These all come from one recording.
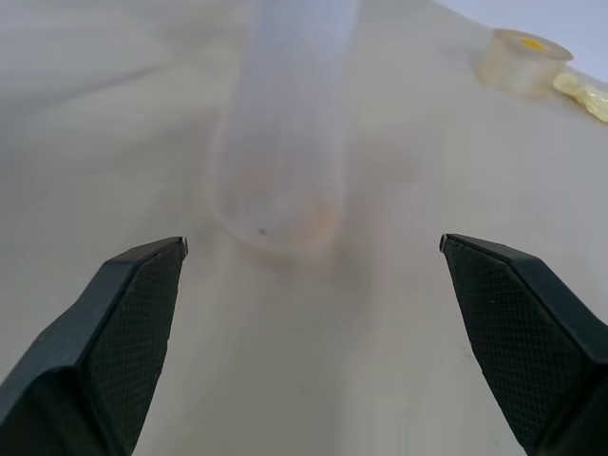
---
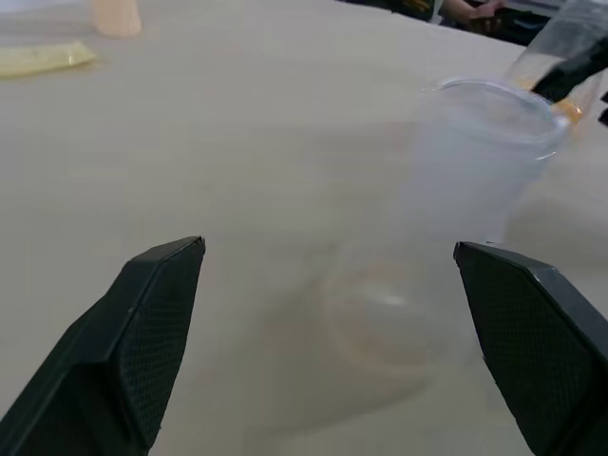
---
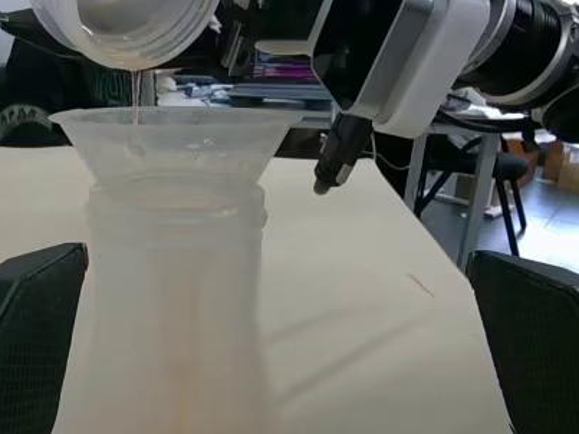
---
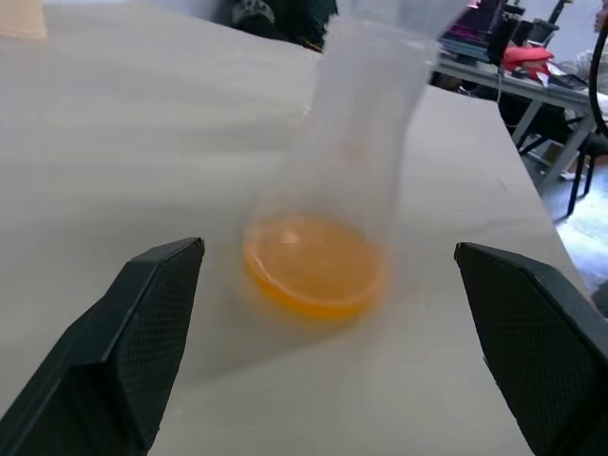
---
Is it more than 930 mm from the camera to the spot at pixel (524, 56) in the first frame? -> no
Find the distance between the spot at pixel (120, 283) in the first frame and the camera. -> Around 68 mm.
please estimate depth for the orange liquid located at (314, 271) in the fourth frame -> Maybe 201 mm.
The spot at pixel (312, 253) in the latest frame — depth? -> Roughly 213 mm.
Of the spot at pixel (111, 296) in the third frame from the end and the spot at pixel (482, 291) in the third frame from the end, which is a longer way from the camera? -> The spot at pixel (482, 291) in the third frame from the end.
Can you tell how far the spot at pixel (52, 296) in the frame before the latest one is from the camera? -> Estimated at 78 mm.
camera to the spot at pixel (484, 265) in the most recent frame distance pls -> About 90 mm.
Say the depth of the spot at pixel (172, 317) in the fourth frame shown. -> Estimated at 78 mm.
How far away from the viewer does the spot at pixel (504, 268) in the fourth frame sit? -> Maybe 79 mm.
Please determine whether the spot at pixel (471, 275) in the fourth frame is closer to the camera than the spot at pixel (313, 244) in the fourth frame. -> yes
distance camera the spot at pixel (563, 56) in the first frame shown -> I'd say 443 mm.
